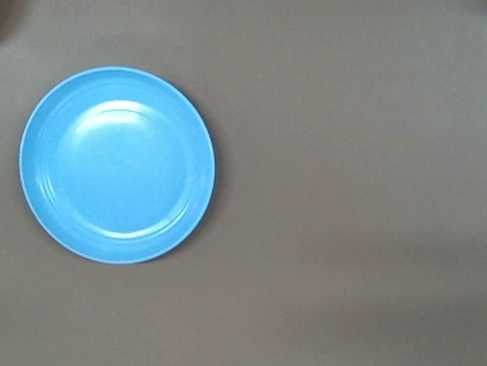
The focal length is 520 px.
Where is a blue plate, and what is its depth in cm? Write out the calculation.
Position in the image: (116, 153)
Opposite edges: (116, 68), (116, 262)
Size in the image = 262 - 68 = 194 px
Physical size ~ 20.0 cm
Distance from the camera = focal length * physical size / size in the image = 520 * 20.0 / 194 = 53.6 cm
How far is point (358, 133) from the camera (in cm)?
53.9
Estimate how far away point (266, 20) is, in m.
0.523
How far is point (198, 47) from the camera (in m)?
0.529
